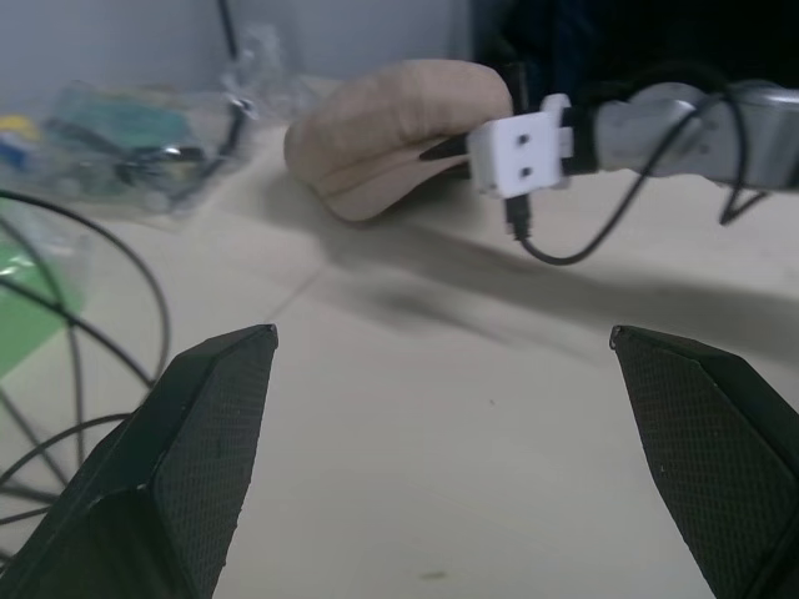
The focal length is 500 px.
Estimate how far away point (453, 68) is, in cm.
41.3
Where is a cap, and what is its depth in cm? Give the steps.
Pixel: (400, 124)
Edges: (304, 184), (491, 70)
Size in the image = √((491 - 304)² + (184 - 70)²) = 219 px
Physical size ≈ 19.5 cm
Depth = focal length · physical size / size in the image = 500 · 19.5 / 219 = 44.5 cm
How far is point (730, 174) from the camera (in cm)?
29.4
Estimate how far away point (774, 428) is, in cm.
6.2
